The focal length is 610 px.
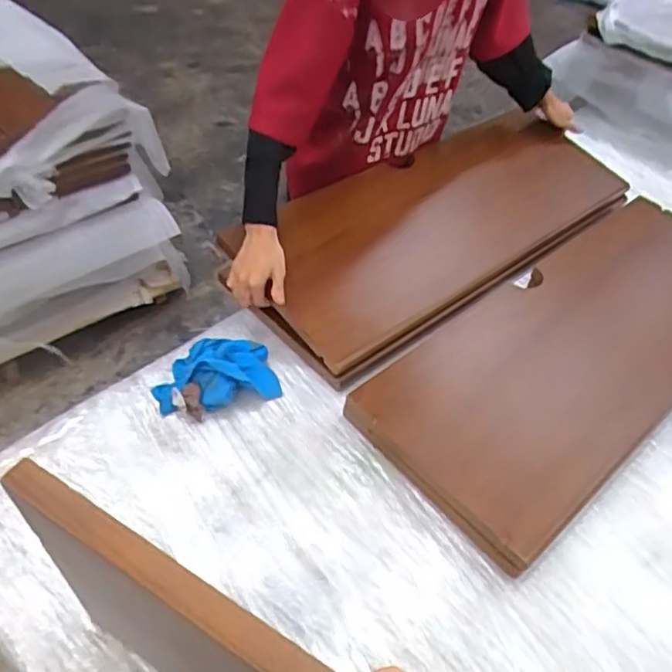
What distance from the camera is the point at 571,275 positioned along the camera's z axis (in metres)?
1.196

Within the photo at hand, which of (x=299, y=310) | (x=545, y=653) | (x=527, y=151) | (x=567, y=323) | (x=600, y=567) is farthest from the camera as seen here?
(x=527, y=151)

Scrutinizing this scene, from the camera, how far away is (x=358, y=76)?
103.1cm

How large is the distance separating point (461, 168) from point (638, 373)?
0.551 meters

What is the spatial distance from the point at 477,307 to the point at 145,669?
29.61 inches

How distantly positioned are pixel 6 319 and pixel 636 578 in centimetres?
170.6

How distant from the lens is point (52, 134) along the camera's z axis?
157.6 cm

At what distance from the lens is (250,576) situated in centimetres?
75.6

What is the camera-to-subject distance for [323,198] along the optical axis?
1149 millimetres

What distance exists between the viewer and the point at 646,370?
1.046 metres

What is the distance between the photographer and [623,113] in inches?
66.61

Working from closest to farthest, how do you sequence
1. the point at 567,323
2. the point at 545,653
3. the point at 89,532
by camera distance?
the point at 89,532, the point at 545,653, the point at 567,323

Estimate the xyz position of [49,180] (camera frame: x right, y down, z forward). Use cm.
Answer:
(-77.5, -42.2, 165.7)

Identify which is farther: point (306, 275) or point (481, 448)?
point (306, 275)

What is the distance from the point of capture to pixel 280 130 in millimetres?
1031

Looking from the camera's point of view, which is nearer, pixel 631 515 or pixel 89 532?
pixel 89 532

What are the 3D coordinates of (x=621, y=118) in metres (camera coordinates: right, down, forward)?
(0.799, -0.609, 1.712)

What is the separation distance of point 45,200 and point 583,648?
5.351ft

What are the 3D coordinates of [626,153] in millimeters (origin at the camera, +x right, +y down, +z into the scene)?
(715, -450, 1508)

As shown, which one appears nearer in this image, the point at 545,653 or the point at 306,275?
the point at 545,653

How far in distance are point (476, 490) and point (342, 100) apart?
2.257 ft

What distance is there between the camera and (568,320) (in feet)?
3.628

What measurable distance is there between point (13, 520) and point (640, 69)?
1696mm
